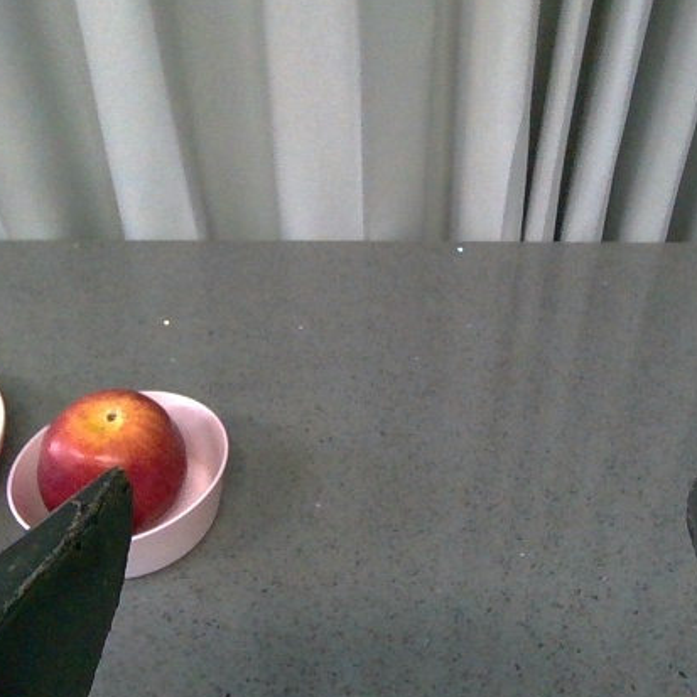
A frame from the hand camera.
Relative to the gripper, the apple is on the left.
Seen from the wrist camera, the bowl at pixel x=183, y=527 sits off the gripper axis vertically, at one hundred ninety-five millimetres down.
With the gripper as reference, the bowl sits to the left.
